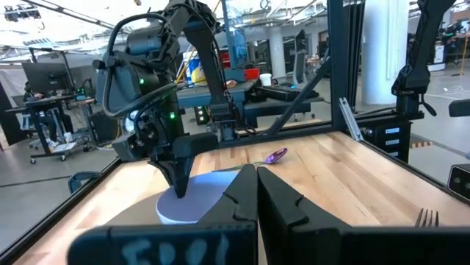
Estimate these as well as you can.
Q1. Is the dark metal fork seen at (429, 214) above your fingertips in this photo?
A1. No.

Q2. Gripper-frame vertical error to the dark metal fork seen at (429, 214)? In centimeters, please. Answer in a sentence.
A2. The up/down move of the end effector in its own frame that lines it up with the dark metal fork seen at (429, 214) is 16.8 cm down.

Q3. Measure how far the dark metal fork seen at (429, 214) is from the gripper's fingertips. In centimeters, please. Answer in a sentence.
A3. From the end effector fingertips to the dark metal fork seen at (429, 214) it is 36.6 cm.

